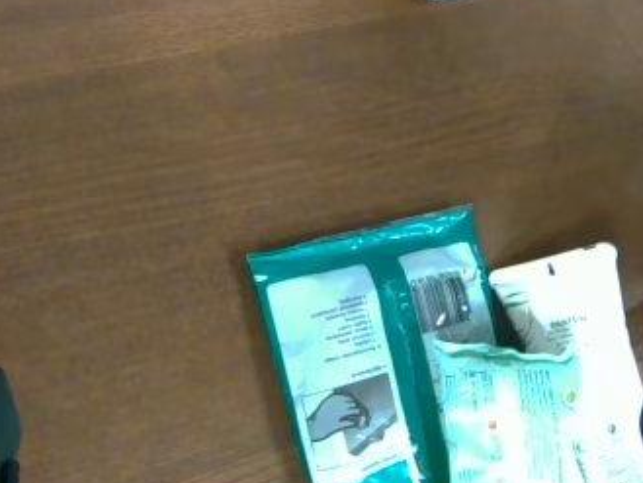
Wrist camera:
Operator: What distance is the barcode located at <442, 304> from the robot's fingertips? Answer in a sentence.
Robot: The fingertips are 290mm from the barcode located at <442, 304>.
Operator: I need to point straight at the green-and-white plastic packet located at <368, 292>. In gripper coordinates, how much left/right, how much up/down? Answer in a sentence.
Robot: To center the green-and-white plastic packet located at <368, 292> on the tool axis, the gripper moves 20mm to the right and 148mm down.
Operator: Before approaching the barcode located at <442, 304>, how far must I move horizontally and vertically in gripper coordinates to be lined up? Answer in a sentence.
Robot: The alignment correction needed for the barcode located at <442, 304> in the gripper frame is 64mm to the right and 161mm down.
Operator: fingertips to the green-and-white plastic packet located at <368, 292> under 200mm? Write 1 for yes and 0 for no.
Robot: 0
